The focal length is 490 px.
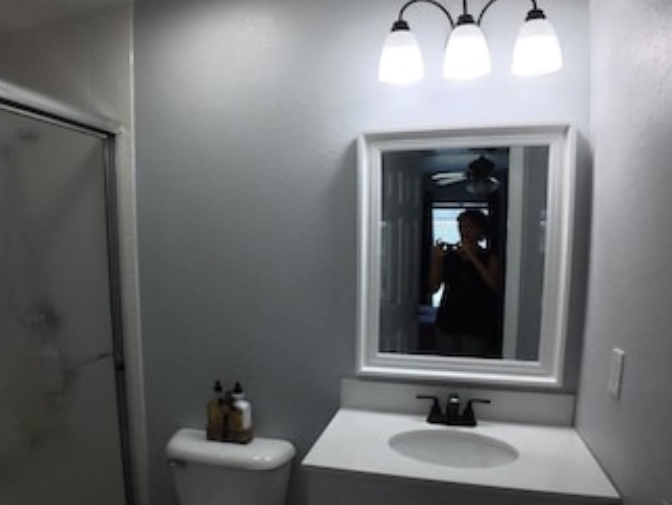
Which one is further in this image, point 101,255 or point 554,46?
point 101,255

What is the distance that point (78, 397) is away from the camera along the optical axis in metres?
1.69

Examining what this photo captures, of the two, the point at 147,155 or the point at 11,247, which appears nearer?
the point at 11,247

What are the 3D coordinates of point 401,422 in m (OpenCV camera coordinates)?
(0.20, 0.56, 1.55)

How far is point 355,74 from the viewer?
1.71 metres

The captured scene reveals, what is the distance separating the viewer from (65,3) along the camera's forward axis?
181cm

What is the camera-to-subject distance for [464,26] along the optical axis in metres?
1.55

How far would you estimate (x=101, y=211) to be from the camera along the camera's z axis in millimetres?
1853

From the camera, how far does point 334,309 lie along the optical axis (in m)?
1.70

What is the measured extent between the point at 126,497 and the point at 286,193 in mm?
1425

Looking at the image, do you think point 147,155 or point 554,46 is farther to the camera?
point 147,155

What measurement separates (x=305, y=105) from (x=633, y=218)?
1.01 metres

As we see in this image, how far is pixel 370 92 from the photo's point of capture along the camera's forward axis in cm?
170

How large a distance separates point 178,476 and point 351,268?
3.17 ft

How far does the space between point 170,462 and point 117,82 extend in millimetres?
1456

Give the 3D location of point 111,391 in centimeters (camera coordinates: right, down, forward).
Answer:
(-93, 57, 183)

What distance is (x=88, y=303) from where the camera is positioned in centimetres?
176

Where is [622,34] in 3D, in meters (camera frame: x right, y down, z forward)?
(0.63, -0.47, 1.32)

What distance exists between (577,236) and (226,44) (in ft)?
4.24

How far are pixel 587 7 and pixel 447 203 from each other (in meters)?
0.63

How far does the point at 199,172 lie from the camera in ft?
5.86
